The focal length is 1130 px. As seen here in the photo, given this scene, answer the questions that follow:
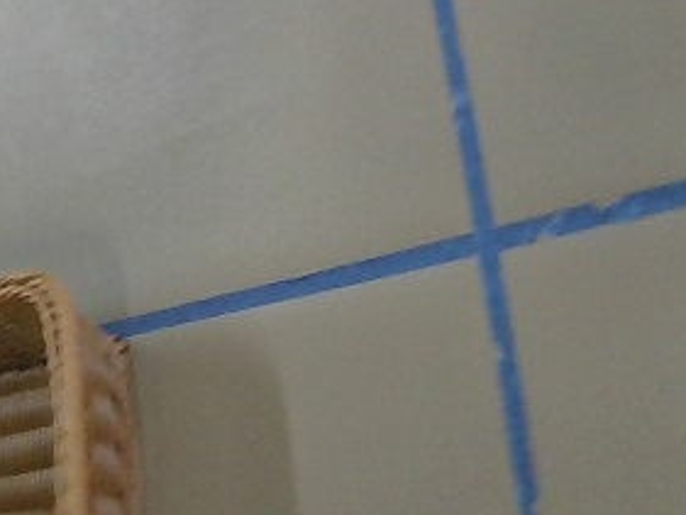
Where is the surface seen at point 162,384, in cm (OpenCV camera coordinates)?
(-9.2, 6.5, 57.9)

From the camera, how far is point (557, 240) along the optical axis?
1.489ft

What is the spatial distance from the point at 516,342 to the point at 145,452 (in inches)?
8.60

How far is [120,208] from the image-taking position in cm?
60.8

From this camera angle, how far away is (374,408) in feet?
1.64

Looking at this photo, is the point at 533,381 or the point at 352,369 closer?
the point at 533,381

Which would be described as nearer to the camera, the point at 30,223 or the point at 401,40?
the point at 401,40

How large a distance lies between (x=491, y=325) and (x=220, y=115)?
184mm

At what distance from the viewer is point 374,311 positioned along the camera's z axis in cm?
50.3

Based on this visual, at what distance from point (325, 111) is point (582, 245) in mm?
141

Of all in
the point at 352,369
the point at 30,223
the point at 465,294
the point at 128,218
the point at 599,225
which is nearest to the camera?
the point at 599,225

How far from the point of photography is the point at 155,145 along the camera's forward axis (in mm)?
594

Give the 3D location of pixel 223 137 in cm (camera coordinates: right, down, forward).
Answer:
(-6.0, -6.0, 56.5)

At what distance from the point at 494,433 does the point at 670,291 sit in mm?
91

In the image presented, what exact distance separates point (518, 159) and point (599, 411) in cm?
10.3

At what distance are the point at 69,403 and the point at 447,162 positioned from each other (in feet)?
0.68

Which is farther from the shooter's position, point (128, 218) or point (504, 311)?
point (128, 218)

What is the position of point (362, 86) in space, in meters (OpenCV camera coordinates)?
(0.009, -0.078, 0.514)

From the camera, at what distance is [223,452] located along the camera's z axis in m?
0.55

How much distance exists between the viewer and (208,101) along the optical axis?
22.53 inches

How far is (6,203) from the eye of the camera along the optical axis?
26.34 inches

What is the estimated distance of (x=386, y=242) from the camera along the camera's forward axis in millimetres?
502

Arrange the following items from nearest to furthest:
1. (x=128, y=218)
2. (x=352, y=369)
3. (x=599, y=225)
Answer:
(x=599, y=225), (x=352, y=369), (x=128, y=218)
